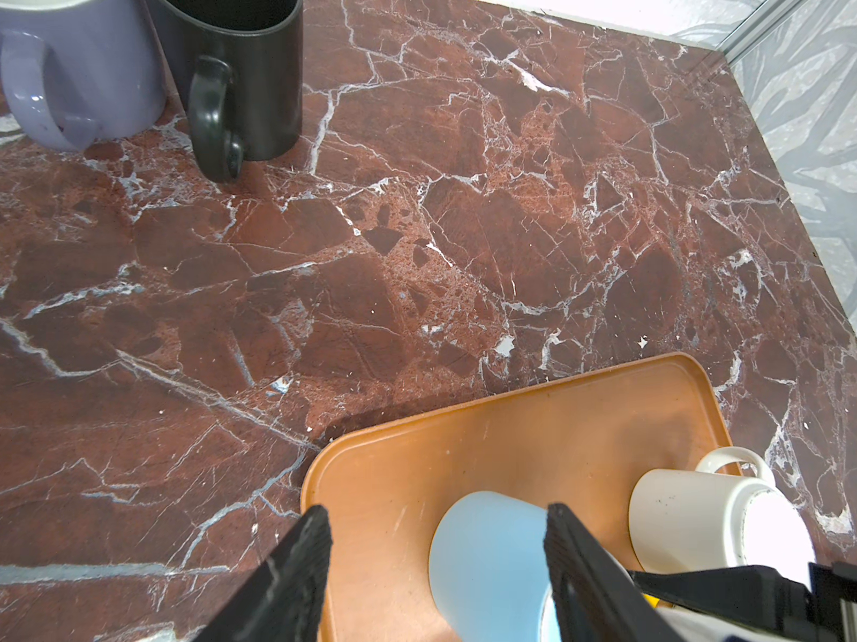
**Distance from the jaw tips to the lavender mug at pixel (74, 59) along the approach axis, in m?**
About 0.165 metres, forward only.

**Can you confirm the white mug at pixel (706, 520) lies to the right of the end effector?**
Yes

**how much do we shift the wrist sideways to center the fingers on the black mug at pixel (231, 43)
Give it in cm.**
Something like 10.6 centimetres left.

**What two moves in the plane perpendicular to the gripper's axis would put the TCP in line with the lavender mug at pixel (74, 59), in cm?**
You'd move 18.7 centimetres left and 11.7 centimetres up.

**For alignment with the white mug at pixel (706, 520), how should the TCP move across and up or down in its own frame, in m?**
Go 0.182 metres right and 0.134 metres down.

